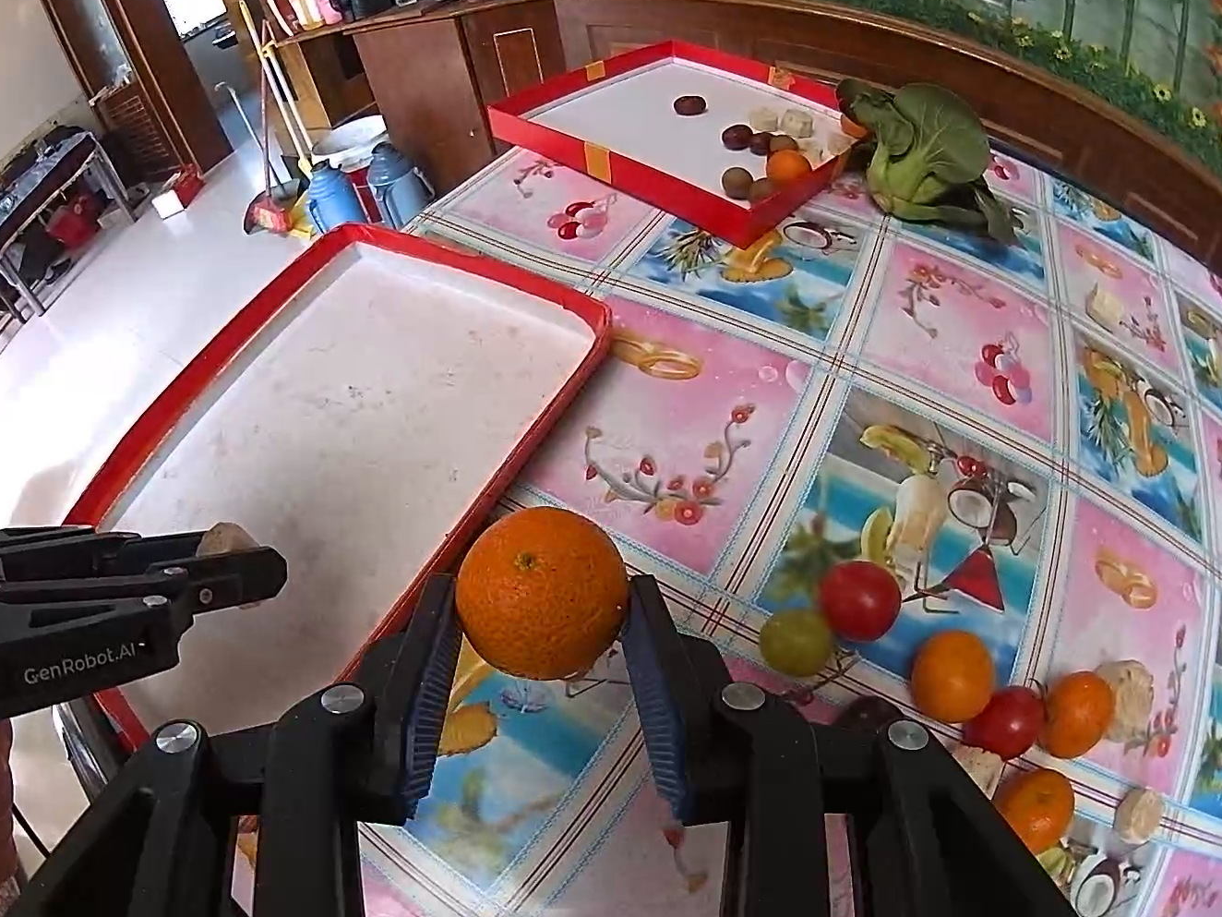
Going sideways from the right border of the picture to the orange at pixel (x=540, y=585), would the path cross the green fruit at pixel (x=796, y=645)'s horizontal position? yes
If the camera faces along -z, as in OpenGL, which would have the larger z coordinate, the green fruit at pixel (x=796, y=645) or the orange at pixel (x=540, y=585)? the orange
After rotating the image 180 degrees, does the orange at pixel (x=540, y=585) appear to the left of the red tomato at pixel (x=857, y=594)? no
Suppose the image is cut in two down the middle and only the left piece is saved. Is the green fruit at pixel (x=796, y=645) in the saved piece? no
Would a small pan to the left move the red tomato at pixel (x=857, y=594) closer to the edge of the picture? yes
